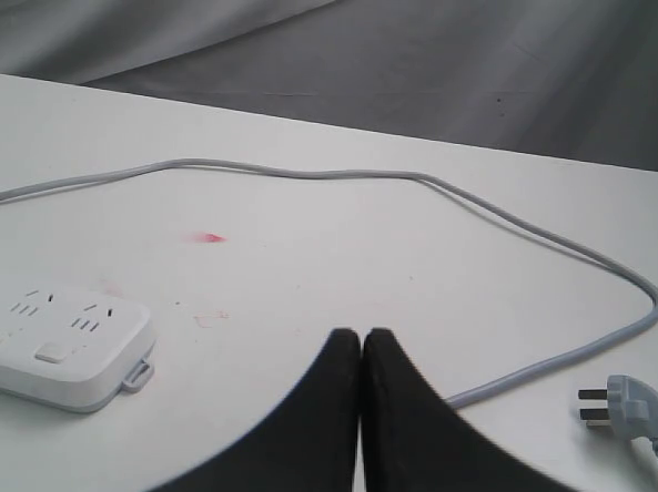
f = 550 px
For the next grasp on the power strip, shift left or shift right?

Left.

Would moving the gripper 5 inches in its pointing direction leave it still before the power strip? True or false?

true

